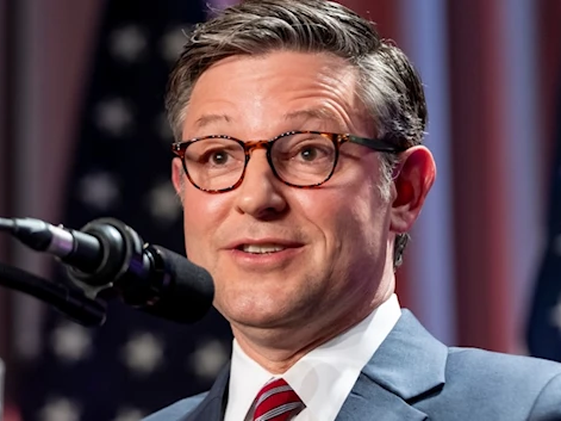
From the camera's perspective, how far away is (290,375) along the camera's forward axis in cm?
359

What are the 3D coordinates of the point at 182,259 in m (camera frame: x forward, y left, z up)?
(2.20, 0.10, -0.05)

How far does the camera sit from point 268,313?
3471 mm

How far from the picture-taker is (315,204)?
3.49m

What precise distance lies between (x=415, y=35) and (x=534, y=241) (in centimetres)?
75

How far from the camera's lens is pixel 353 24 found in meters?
3.91

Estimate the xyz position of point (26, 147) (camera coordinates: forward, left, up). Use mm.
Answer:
(6272, 764, 190)

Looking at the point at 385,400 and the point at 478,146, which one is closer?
the point at 385,400

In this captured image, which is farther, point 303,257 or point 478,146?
point 478,146

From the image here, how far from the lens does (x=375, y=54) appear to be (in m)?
3.92

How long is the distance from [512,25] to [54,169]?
143 cm

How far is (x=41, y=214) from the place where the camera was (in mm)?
6178

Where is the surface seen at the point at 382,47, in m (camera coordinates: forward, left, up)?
(3.96, -0.20, 0.31)

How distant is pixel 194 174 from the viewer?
371cm

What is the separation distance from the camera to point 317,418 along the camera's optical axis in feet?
11.4

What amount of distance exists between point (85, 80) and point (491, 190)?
129cm

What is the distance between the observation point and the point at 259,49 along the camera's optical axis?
148 inches

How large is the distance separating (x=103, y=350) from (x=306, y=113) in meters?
2.53

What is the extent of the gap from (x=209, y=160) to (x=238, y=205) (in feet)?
0.69

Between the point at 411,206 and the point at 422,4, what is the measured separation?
230cm

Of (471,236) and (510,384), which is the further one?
(471,236)
